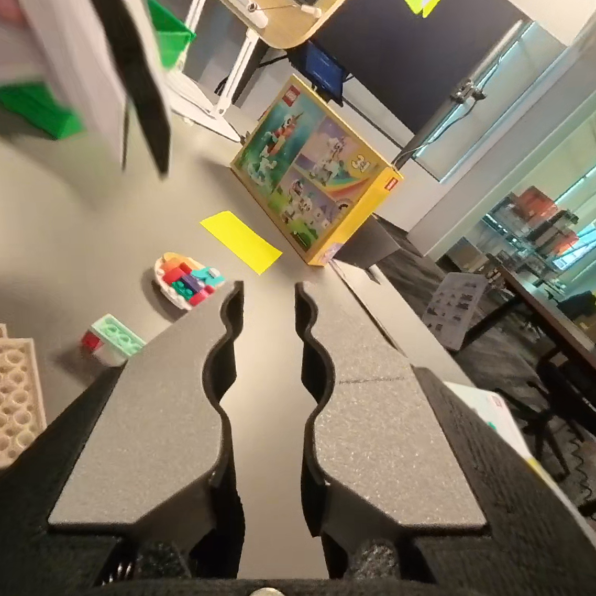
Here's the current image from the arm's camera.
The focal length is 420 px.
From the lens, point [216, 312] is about 4.4 in away.
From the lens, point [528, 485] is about 2.8 in away.
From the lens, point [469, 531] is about 2.5 in away.
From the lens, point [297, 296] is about 5.1 in away.
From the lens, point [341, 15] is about 68.1 in away.
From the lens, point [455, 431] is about 3.1 in away.
